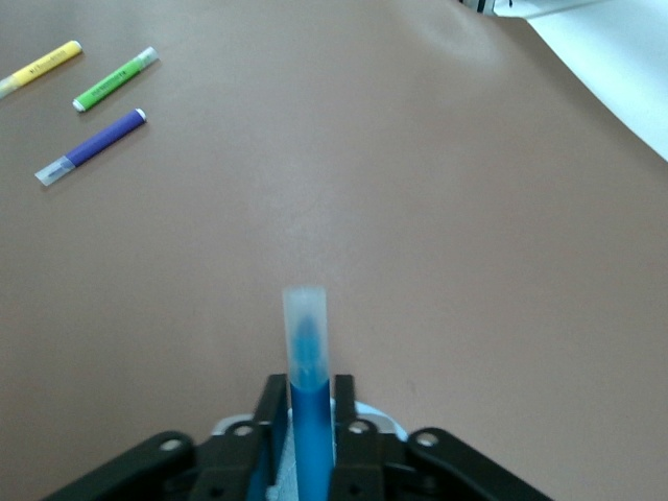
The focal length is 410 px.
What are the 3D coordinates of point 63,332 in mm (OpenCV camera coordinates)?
(-222, 65, 326)

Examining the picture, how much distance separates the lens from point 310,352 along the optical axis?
14.6 centimetres

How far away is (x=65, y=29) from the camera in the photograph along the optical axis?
60.8 cm

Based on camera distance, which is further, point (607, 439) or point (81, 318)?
point (81, 318)

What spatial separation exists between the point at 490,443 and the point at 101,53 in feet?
2.170

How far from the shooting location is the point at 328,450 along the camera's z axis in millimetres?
149

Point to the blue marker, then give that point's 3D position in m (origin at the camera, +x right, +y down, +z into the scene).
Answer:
(310, 391), at (-0.009, 0.051, 0.146)

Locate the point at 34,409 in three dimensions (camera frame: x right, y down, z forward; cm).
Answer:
(-22.0, 11.5, 29.2)

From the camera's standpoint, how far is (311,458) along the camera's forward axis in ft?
0.487

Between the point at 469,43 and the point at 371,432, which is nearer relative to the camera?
the point at 371,432

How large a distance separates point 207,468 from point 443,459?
5.8 cm

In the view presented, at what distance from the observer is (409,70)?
0.485m

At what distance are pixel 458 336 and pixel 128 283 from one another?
0.907 feet

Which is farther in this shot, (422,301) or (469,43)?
(469,43)

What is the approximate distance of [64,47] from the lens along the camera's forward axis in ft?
1.810

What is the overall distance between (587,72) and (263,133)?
0.375m

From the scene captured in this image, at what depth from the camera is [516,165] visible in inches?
15.27

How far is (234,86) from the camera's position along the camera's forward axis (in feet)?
1.623
